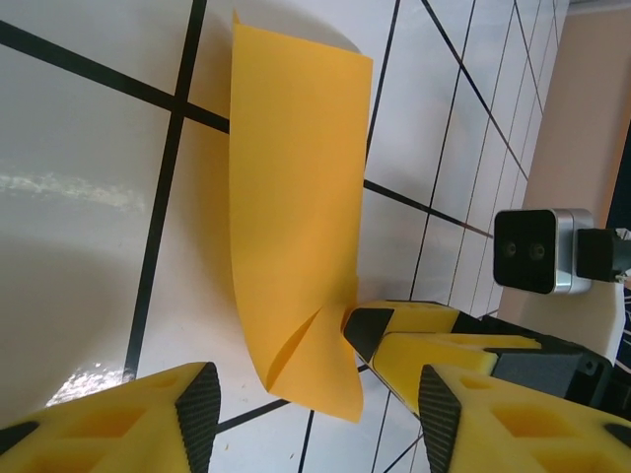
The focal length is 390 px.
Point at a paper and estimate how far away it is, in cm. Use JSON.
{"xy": [301, 93], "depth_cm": 12.7}
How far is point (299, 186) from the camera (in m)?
0.136
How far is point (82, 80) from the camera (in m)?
0.081
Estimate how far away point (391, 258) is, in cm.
22.9
